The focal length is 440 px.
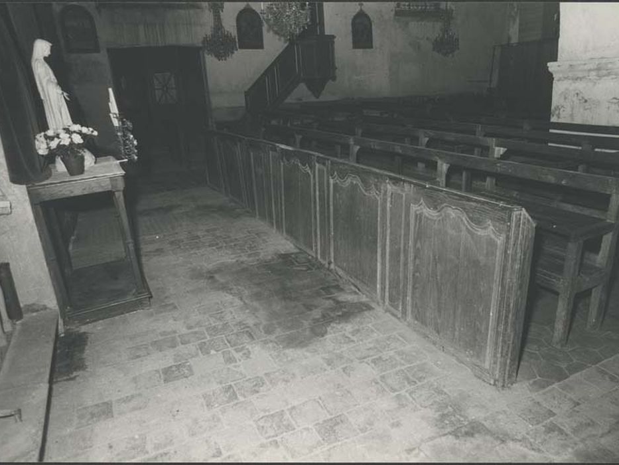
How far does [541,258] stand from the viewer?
4.36m

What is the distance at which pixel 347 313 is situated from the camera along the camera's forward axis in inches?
192

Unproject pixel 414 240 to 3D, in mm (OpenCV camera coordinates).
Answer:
(1005, 73, 4136)

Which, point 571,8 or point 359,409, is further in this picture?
point 571,8

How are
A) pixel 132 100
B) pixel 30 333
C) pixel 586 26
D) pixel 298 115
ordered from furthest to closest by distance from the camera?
pixel 132 100
pixel 298 115
pixel 586 26
pixel 30 333

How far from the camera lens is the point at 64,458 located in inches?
122

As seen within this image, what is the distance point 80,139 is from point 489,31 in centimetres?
1810

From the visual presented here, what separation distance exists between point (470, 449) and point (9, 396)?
349 cm

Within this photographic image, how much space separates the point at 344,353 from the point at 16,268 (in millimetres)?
3454

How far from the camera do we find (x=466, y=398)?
3505 mm

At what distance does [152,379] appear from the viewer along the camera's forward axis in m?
3.89

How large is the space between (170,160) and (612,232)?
44.9 ft

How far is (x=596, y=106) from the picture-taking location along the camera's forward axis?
7.13 metres

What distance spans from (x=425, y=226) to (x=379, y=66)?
14249 millimetres

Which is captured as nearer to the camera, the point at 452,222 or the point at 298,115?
the point at 452,222

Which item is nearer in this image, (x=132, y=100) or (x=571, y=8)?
(x=571, y=8)

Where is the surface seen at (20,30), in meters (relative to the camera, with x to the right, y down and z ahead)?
(-4.67, -3.26, 7.06)

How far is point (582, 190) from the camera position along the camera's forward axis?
6.42 metres

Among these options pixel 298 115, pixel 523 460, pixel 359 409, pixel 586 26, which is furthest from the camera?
pixel 298 115

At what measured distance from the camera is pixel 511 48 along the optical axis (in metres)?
17.3

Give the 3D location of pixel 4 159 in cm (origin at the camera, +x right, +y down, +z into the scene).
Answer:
(-292, -70, 420)

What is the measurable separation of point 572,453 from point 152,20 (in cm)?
1436

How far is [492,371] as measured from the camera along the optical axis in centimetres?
358
